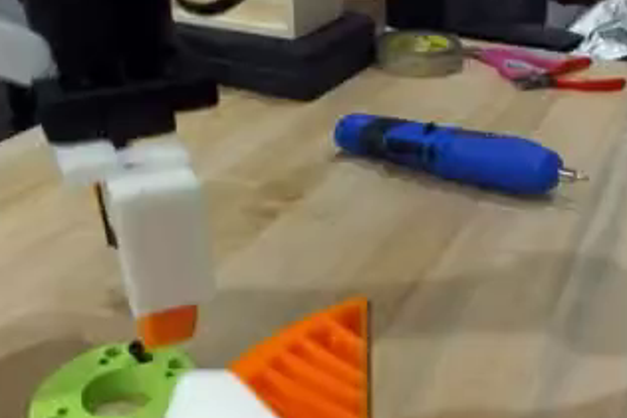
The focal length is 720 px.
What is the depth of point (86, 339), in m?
0.446
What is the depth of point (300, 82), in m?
0.774
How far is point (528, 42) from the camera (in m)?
1.167
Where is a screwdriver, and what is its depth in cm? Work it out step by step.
Location: (501, 163)
Endpoints: (336, 135), (583, 176)
Span in pixels = sqrt((583 - 336)**2 + (176 - 135)**2) = 250 px
Actual span ~ 22.0 cm
Depth = focal length * actual span / span in pixels = 720 * 22.0 / 250 = 63.4 cm
